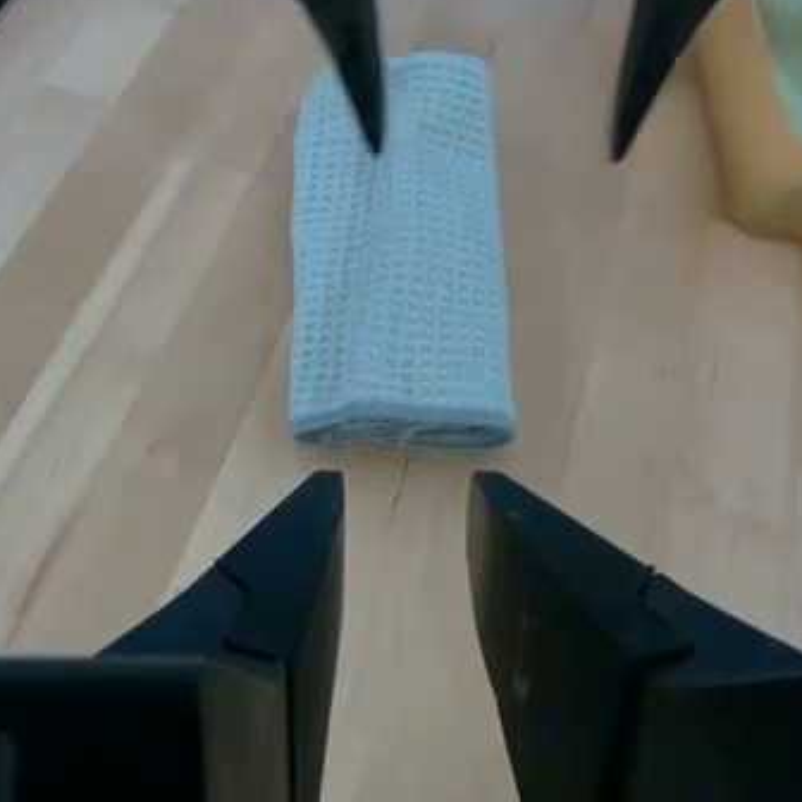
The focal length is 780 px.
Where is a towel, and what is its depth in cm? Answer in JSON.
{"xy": [397, 340], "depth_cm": 33.4}
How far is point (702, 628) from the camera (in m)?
0.063
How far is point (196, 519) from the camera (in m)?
0.316
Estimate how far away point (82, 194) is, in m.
0.394
